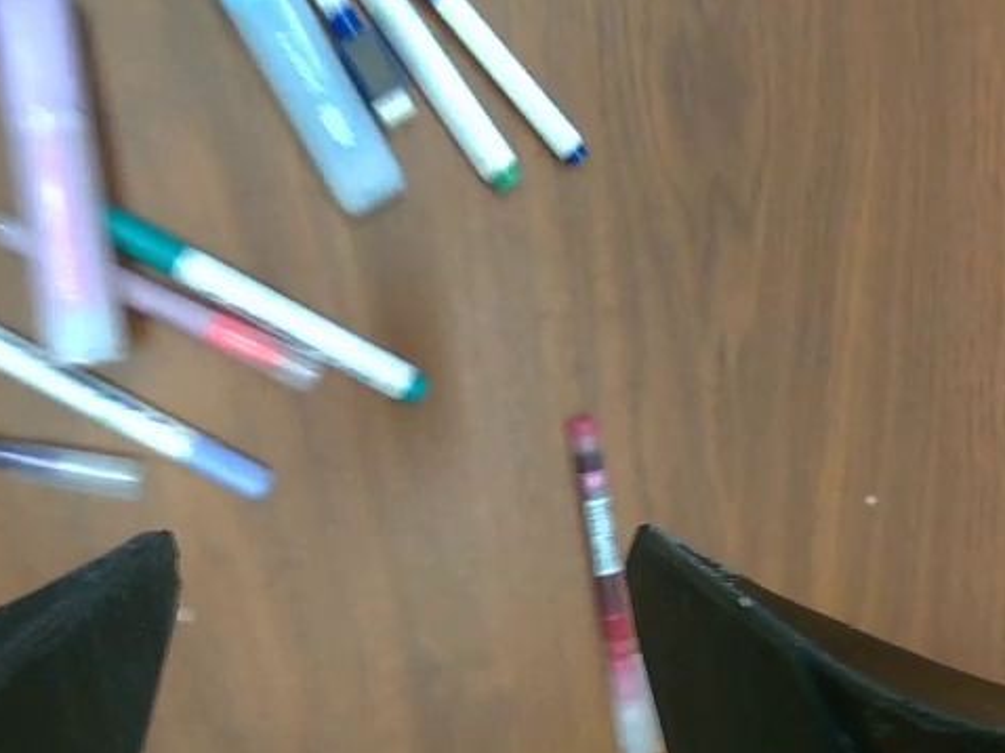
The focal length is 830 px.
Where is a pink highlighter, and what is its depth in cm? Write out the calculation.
Location: (28, 15)
Endpoints: (14, 174), (95, 161)
Size in pixels = sqrt((95 - 14)**2 + (174 - 161)**2) = 82 px
Actual size ~ 2.5 cm
Distance = focal length * actual size / size in pixels = 830 * 2.5 / 82 = 25.3 cm
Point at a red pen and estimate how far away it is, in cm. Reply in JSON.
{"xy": [631, 697], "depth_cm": 33.0}
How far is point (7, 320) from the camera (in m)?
0.283
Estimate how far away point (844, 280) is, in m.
0.304
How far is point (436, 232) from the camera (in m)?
0.289
